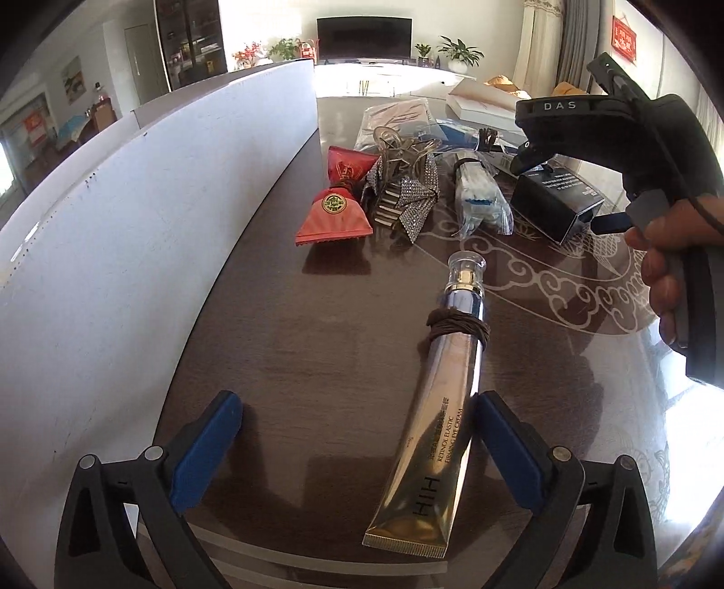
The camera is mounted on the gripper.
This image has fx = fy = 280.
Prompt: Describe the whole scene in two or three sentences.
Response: A gripper with two blue-padded fingers is open around a shiny gold tube lying on a glossy dark table, with a white panel along the left side. Further back on the table are a red packet, a sparkly hair clip, some plastic-wrapped items and a black box, and a hand holds a second black device on the right. A living room with a television, plants and curtains is in the background.

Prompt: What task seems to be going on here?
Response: Picking up small items from a table

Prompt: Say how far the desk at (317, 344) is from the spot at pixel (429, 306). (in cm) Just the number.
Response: 6.1

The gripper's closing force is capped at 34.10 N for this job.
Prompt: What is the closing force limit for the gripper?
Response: 34.10 N

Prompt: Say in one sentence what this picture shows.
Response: It shows an open gripper reaching toward a gold cosmetic tube on a dark, shiny table, with assorted small items behind it and a hand holding another device on the right.

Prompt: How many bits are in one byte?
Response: Eight bits

